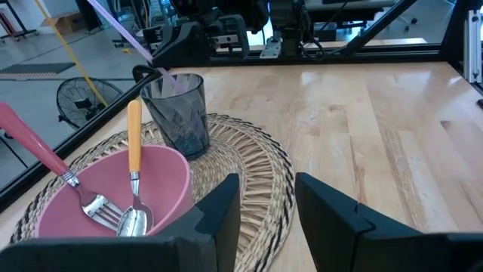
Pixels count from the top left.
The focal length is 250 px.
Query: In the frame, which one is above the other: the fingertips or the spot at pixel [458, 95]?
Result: The spot at pixel [458, 95]
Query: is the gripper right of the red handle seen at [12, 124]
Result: Yes
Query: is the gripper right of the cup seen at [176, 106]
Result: Yes
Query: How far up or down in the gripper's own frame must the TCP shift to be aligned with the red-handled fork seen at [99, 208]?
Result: Down: 11.9 cm
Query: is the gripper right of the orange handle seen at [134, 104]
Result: Yes
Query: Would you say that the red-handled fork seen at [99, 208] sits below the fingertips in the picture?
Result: Yes
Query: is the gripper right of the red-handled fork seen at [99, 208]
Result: Yes
